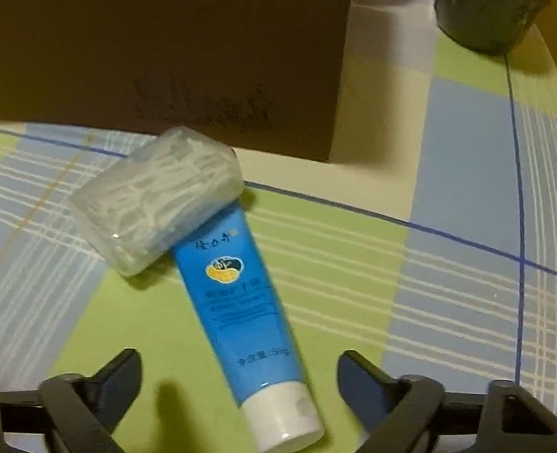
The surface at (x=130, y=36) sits 8 in from the camera.
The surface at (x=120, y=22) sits 8 in from the camera.
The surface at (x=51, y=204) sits 9 in from the camera.
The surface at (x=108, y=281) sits 8 in from the camera.
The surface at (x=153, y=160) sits 9 in from the camera.
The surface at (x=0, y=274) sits 8 in from the camera.
